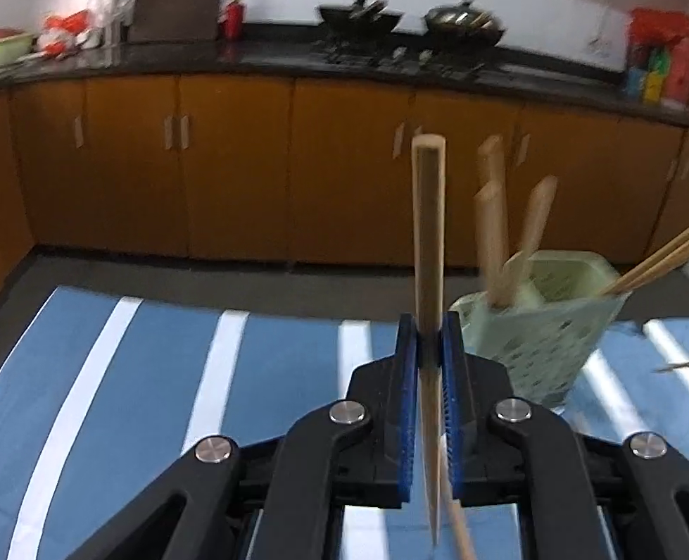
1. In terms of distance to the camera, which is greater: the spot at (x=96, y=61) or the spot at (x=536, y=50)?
The spot at (x=536, y=50) is the farther one.
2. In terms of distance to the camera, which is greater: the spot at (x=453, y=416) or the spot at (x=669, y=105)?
The spot at (x=669, y=105) is the farther one.
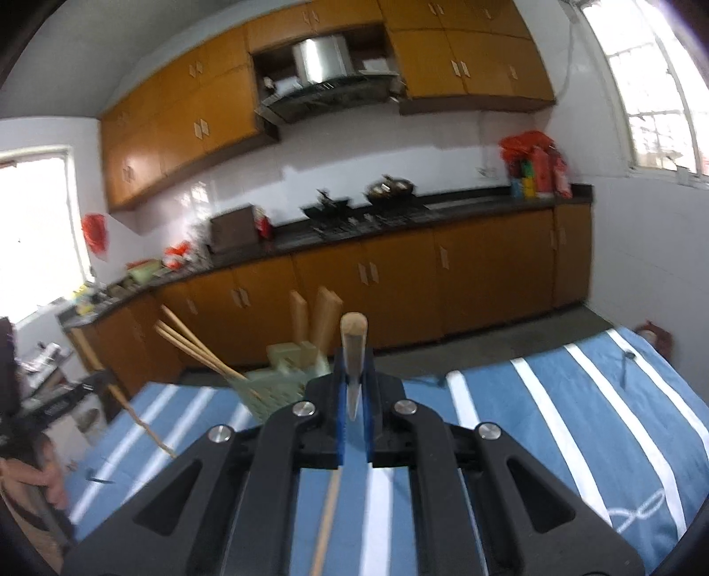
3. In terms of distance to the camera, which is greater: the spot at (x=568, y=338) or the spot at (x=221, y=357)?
The spot at (x=221, y=357) is the farther one.
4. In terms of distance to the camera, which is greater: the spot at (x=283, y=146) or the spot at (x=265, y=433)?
The spot at (x=283, y=146) is the farther one.
